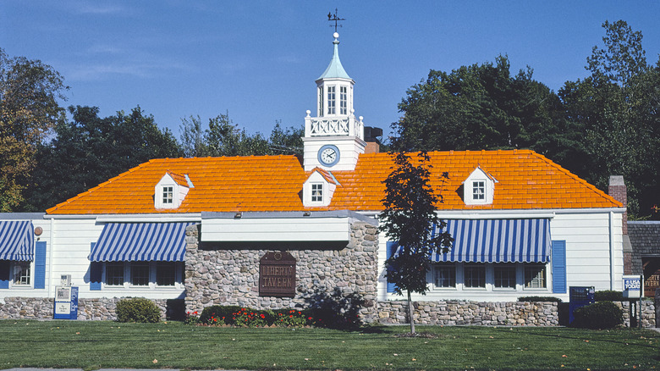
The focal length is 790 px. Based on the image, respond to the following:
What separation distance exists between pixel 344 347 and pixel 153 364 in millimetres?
5242

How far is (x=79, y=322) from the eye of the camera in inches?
1196

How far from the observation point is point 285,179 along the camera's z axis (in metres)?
36.8

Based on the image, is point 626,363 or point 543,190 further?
point 543,190

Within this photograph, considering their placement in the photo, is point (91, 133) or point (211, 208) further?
point (91, 133)

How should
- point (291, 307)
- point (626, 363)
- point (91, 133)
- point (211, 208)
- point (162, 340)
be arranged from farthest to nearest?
point (91, 133), point (211, 208), point (291, 307), point (162, 340), point (626, 363)

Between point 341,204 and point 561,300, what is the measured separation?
9.94 meters

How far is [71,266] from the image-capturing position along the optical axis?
35.5 m

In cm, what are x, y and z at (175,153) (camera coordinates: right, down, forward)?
(-1162, -239, 5909)

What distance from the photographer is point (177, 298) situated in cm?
3412

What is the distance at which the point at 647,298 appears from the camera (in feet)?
96.8

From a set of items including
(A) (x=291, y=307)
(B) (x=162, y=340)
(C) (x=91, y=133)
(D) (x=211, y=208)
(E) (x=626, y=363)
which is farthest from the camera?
(C) (x=91, y=133)

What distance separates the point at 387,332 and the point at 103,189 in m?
18.2

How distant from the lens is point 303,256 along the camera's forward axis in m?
29.1

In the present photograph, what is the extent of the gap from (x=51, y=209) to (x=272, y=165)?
1041 centimetres

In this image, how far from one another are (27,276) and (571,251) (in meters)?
23.9

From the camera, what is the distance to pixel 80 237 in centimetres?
3556

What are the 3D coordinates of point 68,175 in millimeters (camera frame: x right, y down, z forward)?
(-18291, -680, 54844)

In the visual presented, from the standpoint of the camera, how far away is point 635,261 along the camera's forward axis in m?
37.9

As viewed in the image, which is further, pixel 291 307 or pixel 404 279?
pixel 291 307

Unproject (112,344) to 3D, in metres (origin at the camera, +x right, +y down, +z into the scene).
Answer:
(-6.20, 4.53, 22.42)

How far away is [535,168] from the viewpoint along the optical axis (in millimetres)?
34594

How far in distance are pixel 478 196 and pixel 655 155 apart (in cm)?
2064
